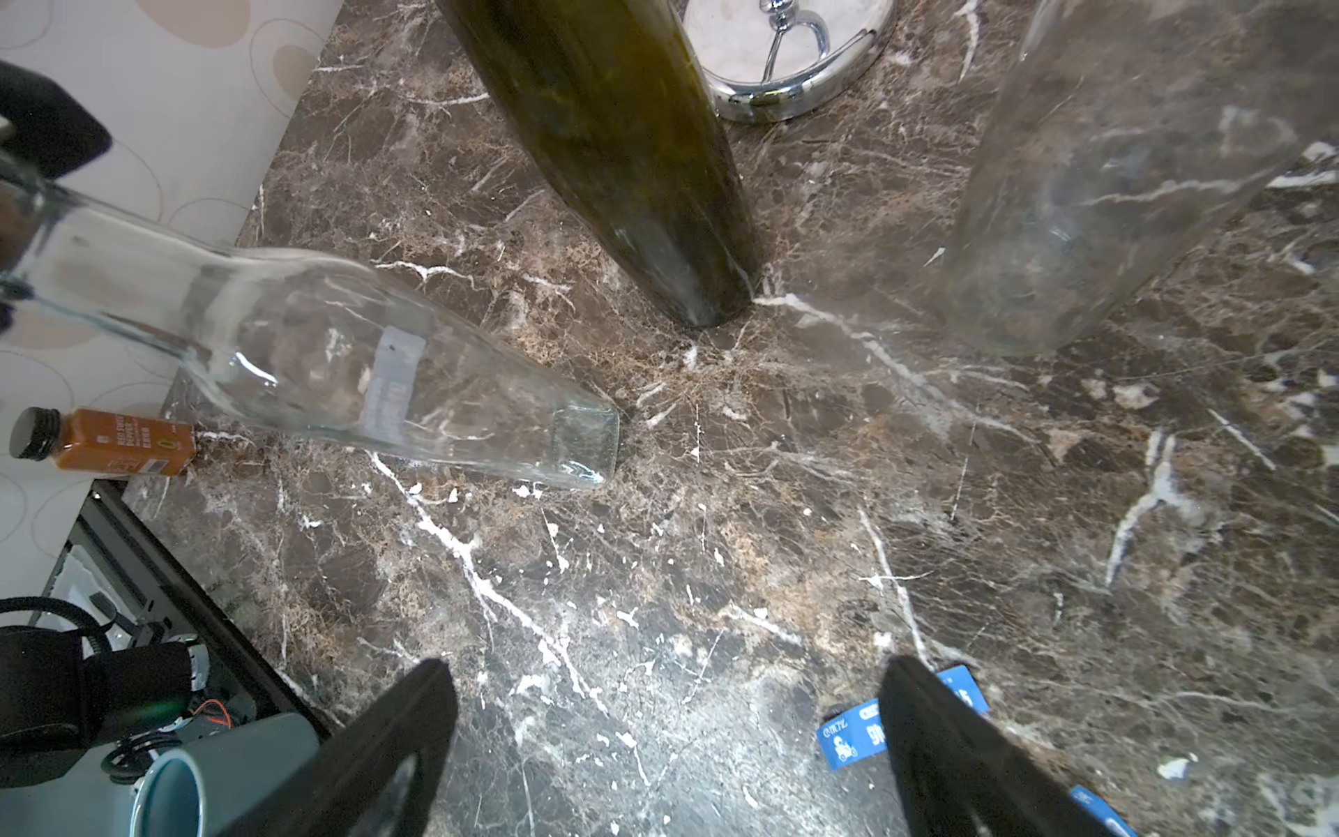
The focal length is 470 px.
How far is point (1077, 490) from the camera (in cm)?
22.1
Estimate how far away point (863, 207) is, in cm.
28.3
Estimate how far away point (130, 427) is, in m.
0.442
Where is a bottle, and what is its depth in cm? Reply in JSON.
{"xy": [588, 68], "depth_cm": 14.1}
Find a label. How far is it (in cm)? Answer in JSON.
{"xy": [388, 396], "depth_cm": 16.3}
